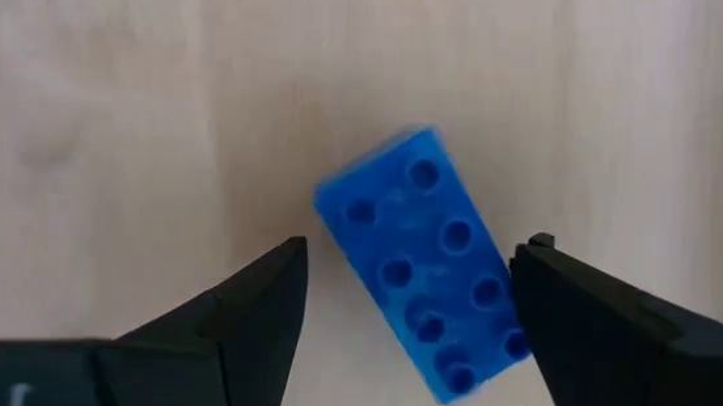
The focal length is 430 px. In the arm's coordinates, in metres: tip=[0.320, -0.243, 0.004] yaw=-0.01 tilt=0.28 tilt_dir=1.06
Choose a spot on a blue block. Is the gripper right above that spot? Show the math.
Blue block: pixel (427, 279)
Going straight down, the gripper lands at: (404, 251)
Offset right in the image ≈ 0.002 m
Offset up in the image ≈ -0.003 m
Image right, in the arm's axes = (cos(yaw), sin(yaw)) = (cos(-0.01), sin(-0.01)) = (1.000, -0.010)
Image up, in the arm's axes = (-sin(yaw), cos(yaw)) = (0.010, 1.000)
Move = offset right × image right + offset up × image up = 0.002 × (1.000, -0.010) + (-0.003) × (0.010, 1.000) = (0.002, -0.003) m
New position = tip + move = (0.320, -0.243) + (0.002, -0.003) = (0.322, -0.246) m
Distance to move = √(0.002² + (-0.003)²) = 0.004 m
Lined up (within 0.02 m)? 0.004 < 0.02, so yes
